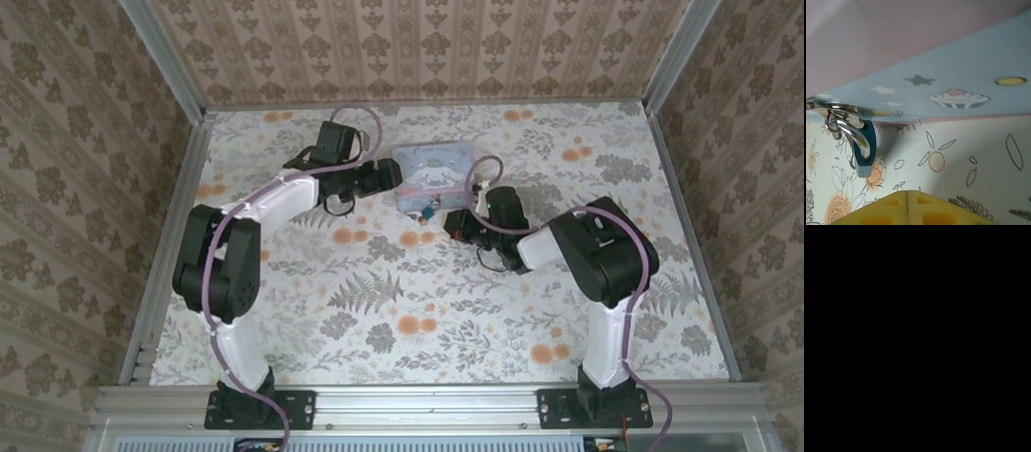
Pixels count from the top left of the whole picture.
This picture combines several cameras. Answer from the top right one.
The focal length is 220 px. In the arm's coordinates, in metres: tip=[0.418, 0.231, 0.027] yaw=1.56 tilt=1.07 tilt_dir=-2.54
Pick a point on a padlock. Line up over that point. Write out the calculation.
Padlock: pixel (863, 150)
Where the gripper would land: (925, 200)
Error right in the image ≈ -0.014 m
Error up in the image ≈ 0.023 m
Image right, in the arm's axes = (cos(yaw), sin(yaw)) = (cos(1.56), sin(1.56)) = (0.011, 1.000)
Image up, in the arm's axes = (-sin(yaw), cos(yaw)) = (-1.000, 0.011)
Move = error right * image right + error up * image up = -0.014 * (0.011, 1.000) + 0.023 * (-1.000, 0.011) = (-0.023, -0.014) m
Goal = tip + move = (0.418, 0.231) + (-0.023, -0.014) = (0.395, 0.217) m
Length of the move = sqrt((-0.023)^2 + (-0.014)^2) = 0.027 m
Lined up to begin with (within 0.02 m)? 0.027 >= 0.02, so no
